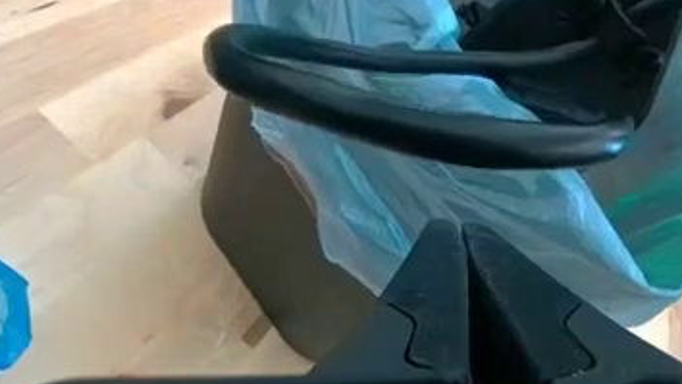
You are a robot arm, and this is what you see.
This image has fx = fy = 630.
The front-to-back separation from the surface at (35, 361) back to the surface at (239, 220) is 4.5 centimeters.
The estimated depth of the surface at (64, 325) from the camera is 31.0 centimeters.
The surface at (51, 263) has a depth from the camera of 32.1 centimeters.
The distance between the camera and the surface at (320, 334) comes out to 34.0 centimeters.
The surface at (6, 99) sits 35.2 centimeters from the camera.
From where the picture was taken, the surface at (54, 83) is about 37.2 centimeters away.
